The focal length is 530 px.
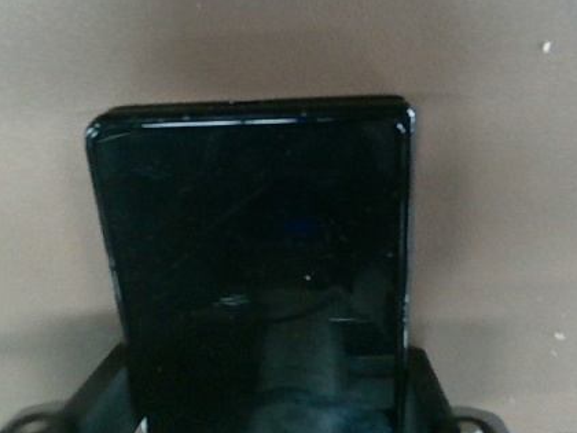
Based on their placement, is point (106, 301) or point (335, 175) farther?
point (106, 301)

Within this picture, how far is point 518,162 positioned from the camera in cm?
12.4

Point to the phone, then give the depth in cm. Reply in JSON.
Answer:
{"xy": [253, 241], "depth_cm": 11.9}

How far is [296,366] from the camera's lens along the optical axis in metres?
0.132

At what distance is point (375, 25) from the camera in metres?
0.111

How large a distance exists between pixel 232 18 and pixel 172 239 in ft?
0.164

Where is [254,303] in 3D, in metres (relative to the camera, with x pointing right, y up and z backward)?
(-0.008, -0.020, -0.126)

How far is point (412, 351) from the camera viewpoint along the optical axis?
0.480ft

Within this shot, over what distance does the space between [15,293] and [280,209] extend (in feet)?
0.257

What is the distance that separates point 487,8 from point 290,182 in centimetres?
5.6

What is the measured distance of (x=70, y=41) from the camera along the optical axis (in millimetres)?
114

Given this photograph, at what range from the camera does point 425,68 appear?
11.4 cm

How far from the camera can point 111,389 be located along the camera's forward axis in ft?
0.444

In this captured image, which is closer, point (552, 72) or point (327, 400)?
point (552, 72)

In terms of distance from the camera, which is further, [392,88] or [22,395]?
[22,395]

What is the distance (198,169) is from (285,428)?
71 millimetres

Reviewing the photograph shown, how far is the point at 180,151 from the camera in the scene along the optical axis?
11.1cm

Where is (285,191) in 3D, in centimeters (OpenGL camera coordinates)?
(-0.1, 0.5, -11.4)
